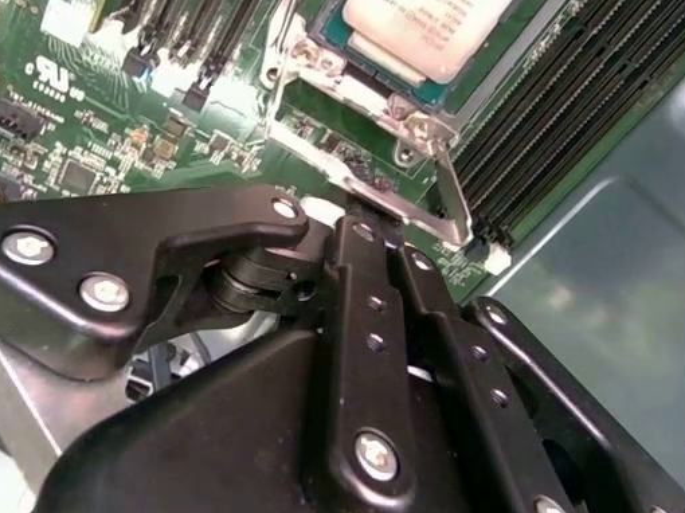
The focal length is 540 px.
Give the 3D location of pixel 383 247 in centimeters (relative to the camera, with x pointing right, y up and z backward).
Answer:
(0.9, 0.2, -12.3)

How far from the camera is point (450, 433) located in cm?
8.5

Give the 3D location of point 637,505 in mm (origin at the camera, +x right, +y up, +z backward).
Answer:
(45, -38, -84)

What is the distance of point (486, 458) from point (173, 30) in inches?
5.96

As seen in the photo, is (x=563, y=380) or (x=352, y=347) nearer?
(x=352, y=347)

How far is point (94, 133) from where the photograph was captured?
18.7 cm

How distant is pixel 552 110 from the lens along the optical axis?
18.7cm

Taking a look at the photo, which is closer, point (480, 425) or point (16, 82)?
point (480, 425)

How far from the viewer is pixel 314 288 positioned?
0.382 ft

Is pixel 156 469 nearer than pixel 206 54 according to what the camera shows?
Yes

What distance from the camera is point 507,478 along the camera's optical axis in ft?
0.231

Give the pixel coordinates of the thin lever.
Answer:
(451, 190)

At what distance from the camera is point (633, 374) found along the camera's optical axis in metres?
0.156

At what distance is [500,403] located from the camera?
87mm

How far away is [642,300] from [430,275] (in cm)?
7.9

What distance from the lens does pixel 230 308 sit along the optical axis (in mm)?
110

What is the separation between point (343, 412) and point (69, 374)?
3.6cm

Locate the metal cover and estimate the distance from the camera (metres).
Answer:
(406, 116), 0.183 metres

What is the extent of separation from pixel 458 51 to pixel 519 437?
12.7 centimetres
